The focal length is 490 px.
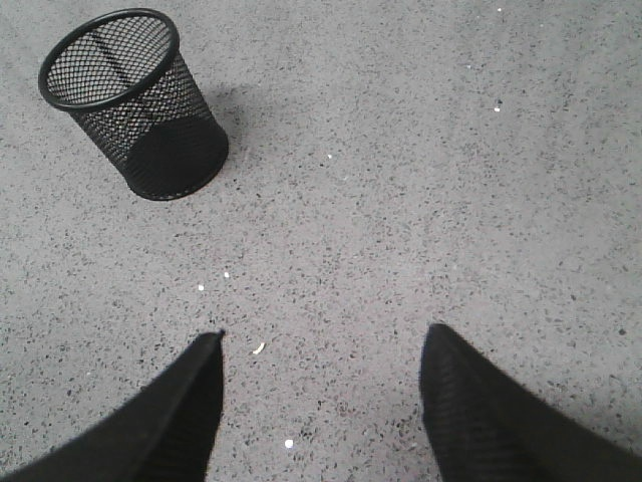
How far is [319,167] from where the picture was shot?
1.136 ft

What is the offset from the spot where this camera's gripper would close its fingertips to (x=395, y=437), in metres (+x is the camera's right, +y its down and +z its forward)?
(0.034, 0.070, 0.126)

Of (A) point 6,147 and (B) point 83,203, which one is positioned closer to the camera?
(B) point 83,203

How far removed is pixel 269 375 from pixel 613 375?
174mm

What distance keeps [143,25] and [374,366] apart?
260mm

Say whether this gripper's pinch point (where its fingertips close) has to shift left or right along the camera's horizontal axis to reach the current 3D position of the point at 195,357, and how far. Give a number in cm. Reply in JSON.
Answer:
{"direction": "left", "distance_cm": 2.6}

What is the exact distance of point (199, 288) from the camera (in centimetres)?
31.0

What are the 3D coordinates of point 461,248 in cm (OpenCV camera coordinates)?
(8.1, 1.1, 29.1)

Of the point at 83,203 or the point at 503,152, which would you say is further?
the point at 83,203

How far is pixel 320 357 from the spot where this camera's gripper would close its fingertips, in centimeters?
15.9

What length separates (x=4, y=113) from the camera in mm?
447

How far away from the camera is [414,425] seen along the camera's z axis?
0.803 feet

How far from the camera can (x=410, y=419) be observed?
0.808 ft

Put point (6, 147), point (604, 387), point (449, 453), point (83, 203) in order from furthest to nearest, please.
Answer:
point (6, 147)
point (83, 203)
point (604, 387)
point (449, 453)

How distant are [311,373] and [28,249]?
0.755ft

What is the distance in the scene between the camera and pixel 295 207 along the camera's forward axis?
1.086ft

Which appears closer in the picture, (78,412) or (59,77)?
(78,412)

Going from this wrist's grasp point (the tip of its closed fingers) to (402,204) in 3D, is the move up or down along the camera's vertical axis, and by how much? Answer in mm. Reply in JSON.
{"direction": "up", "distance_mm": 49}

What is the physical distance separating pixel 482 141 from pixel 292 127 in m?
0.138

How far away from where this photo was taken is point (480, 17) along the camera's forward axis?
39.9 cm

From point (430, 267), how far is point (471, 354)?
0.195 metres

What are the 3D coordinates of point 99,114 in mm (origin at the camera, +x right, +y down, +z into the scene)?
(-128, -66, 282)

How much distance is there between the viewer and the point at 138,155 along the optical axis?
319 millimetres

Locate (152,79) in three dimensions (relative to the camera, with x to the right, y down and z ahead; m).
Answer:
(-0.097, -0.085, 0.278)

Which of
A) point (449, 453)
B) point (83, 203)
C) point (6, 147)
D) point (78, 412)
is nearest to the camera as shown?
point (449, 453)

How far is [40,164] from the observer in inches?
15.80

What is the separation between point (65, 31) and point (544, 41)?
452 millimetres
